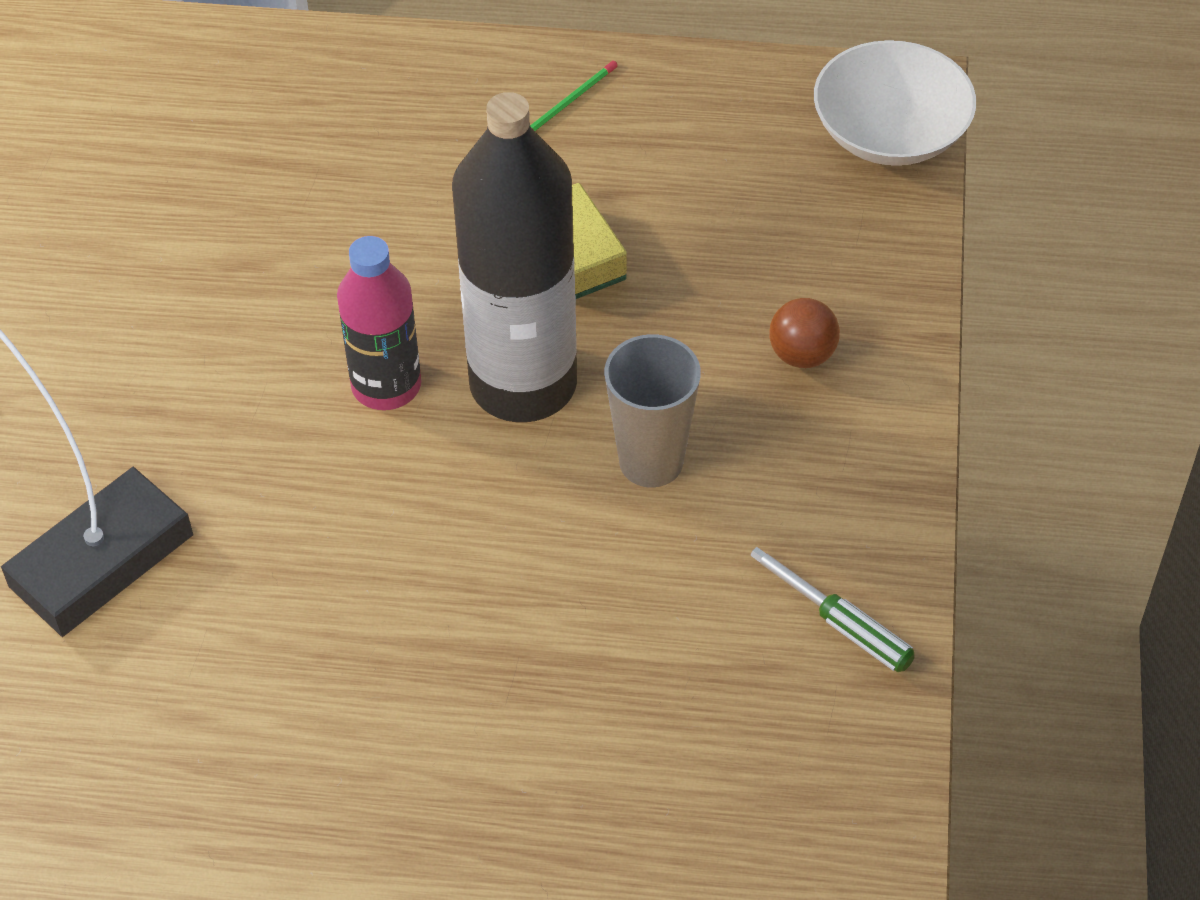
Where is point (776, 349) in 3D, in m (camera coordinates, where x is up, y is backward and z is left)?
(0.081, -1.895, -0.142)

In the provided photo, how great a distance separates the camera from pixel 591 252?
194.7cm

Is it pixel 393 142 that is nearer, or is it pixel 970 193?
pixel 393 142

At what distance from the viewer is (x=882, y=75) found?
2.089 m

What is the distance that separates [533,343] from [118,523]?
1.128ft

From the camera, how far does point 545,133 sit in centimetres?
207.6

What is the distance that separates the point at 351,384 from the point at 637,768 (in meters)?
0.411

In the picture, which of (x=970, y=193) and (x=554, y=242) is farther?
(x=970, y=193)

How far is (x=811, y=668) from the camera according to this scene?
175.1cm

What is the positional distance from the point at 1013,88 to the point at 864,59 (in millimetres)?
1387

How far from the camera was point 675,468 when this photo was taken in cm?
183.8

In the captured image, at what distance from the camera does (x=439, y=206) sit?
2.026 metres

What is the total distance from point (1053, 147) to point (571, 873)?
6.397ft

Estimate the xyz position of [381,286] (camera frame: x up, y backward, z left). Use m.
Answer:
(0.124, -1.795, 0.166)

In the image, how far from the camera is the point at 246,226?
6.610ft

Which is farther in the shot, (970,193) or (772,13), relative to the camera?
(772,13)

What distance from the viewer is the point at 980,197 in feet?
10.774

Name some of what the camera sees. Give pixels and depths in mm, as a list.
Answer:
- ball (804, 333): 1875 mm
- pencil (574, 95): 2094 mm
